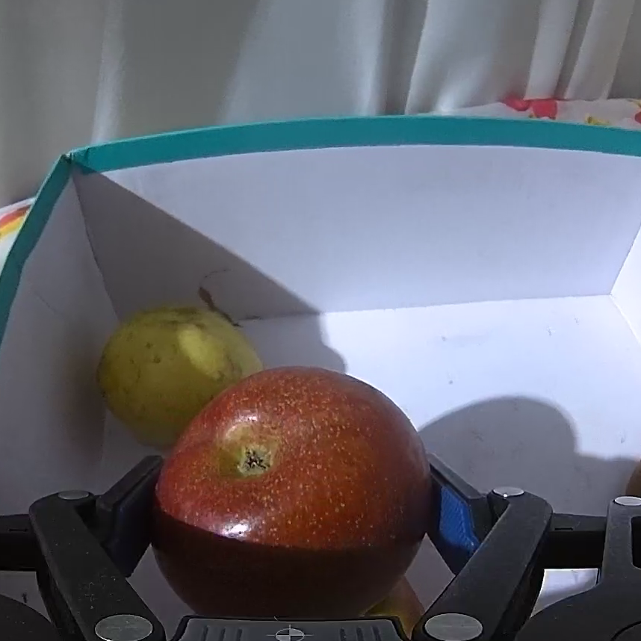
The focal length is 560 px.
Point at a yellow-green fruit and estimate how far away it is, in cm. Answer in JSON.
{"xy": [166, 361], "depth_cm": 20.3}
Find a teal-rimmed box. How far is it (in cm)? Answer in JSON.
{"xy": [361, 125], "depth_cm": 21.3}
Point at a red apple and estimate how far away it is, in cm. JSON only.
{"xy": [286, 473], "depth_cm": 10.4}
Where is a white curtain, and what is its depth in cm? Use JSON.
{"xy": [62, 25], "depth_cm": 28.1}
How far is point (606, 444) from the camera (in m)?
0.23
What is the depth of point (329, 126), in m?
0.21
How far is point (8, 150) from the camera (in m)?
0.32
